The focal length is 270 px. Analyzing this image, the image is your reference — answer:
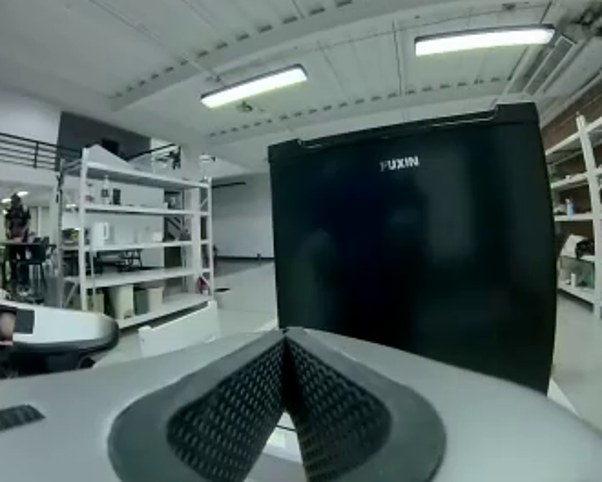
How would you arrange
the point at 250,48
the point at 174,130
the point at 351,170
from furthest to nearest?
the point at 174,130 → the point at 250,48 → the point at 351,170

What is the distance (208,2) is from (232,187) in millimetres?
3723

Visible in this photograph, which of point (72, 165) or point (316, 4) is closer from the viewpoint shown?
point (316, 4)

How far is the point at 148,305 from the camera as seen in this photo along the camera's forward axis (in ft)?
10.606

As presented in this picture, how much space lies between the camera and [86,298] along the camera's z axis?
2.374m

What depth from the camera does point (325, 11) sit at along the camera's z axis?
187.0cm

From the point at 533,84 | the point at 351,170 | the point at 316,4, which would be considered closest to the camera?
the point at 351,170

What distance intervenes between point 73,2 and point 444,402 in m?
2.903

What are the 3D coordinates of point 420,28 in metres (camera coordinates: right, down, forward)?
(1.159, -1.939, 2.043)

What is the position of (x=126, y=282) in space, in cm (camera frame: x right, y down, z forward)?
(-195.9, 51.8, 286.0)

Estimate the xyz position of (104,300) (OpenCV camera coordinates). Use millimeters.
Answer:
(-2155, 725, 2714)

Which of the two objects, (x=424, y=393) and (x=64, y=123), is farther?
(x=64, y=123)

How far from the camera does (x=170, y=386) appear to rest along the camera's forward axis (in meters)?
0.071

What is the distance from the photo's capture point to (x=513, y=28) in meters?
1.527

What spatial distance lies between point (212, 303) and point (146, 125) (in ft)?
12.271

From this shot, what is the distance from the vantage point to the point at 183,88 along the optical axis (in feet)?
9.321

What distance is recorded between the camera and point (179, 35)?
6.609 feet

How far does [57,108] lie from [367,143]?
4.370 m

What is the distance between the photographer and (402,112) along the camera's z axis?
150.45 inches

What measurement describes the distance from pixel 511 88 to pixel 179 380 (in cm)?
456.4

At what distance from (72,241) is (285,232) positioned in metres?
3.245

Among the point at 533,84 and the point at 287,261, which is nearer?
the point at 287,261

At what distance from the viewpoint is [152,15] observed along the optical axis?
5.534ft
